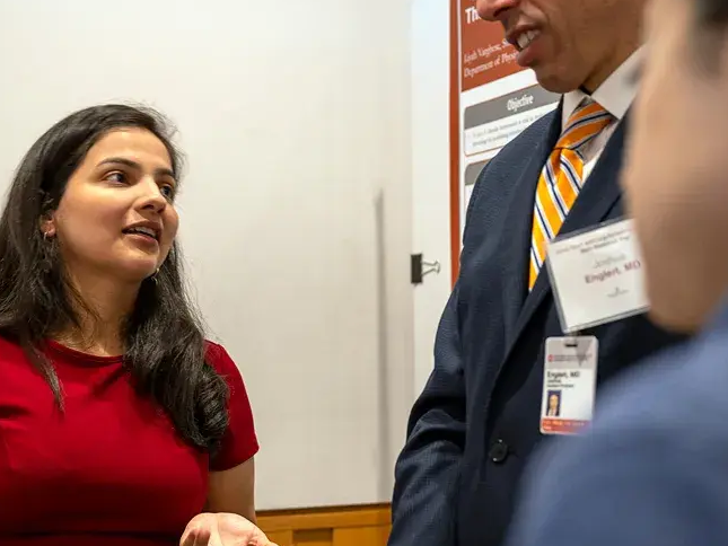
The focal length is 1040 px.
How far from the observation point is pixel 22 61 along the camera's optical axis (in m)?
2.59

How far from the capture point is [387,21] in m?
3.18

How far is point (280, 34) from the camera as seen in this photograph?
2.99m

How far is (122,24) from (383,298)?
3.52ft

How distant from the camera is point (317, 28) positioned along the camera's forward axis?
306cm

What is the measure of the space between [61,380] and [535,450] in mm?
975

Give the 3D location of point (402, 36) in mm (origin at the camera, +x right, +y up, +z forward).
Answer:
(117, 724, 3198)

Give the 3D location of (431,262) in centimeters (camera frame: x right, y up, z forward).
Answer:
(18, 3, 272)

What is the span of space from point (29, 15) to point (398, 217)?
1.19 m

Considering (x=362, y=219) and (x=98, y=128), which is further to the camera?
(x=362, y=219)

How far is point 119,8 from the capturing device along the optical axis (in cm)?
275

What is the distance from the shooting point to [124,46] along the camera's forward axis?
2.74 m

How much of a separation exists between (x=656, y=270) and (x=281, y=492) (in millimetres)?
2329

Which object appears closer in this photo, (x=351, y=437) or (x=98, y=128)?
(x=98, y=128)

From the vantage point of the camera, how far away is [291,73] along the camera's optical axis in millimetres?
3009

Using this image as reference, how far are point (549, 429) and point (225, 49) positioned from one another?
201 centimetres

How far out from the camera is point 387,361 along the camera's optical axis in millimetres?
3086

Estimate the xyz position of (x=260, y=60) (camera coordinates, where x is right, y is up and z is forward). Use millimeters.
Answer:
(-296, 606, 2959)

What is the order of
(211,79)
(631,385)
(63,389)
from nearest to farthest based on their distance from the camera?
(631,385) < (63,389) < (211,79)

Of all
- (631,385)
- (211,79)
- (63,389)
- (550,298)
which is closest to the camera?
(631,385)

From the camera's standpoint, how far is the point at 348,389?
3.01m

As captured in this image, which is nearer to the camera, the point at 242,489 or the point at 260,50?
the point at 242,489

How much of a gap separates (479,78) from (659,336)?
1.59 m
